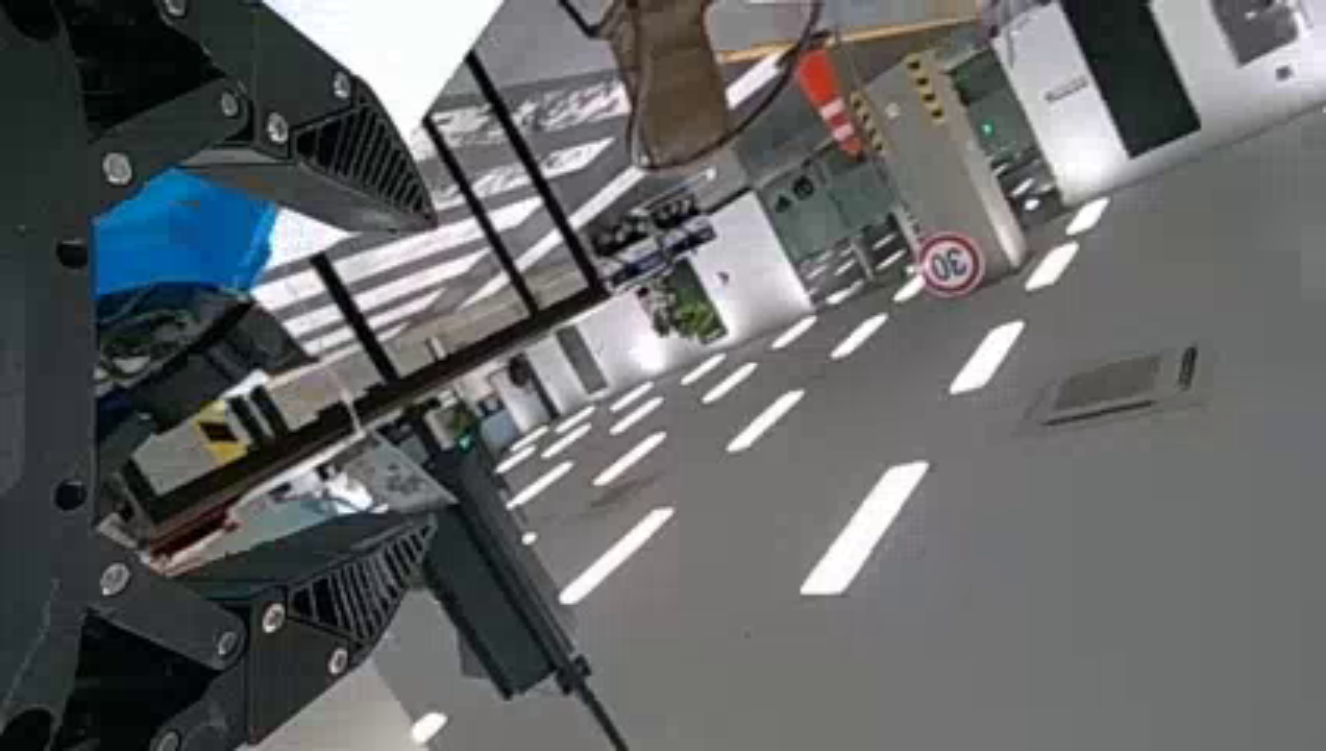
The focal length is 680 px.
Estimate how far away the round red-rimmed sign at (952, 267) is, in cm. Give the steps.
Real span ≈ 43.8 cm
Endpoints: (952, 233), (952, 295)
Span in the image = 295 − 233 = 62 px
Depth = focal length × real span / span in the image = 680 × 43.8 / 62 = 480.4 cm
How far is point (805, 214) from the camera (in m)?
10.00
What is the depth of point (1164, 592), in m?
2.33
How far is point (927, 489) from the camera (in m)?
3.85
